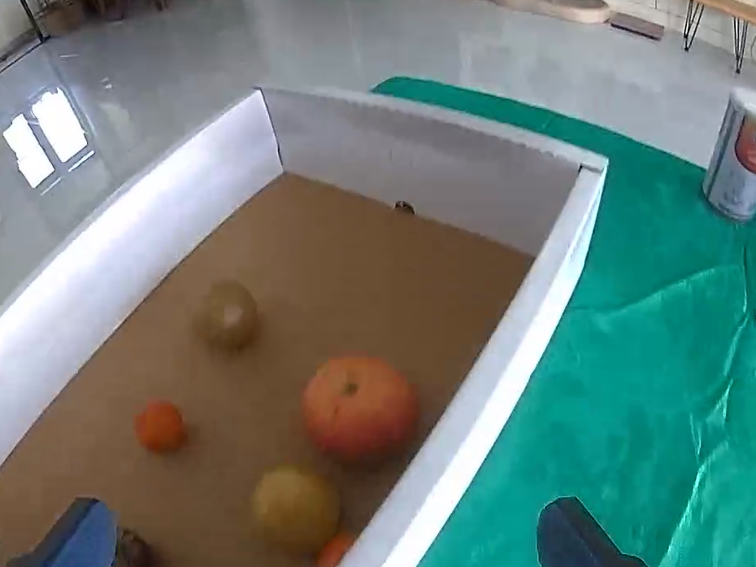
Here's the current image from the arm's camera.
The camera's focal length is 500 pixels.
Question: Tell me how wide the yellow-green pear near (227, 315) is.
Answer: 1.9 inches

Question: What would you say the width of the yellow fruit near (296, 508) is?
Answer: 2.0 inches

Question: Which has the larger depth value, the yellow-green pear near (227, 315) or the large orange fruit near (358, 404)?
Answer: The yellow-green pear

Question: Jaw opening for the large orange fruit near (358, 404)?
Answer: 2.6 inches

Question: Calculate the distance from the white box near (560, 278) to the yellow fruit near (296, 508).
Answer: 7.4 inches

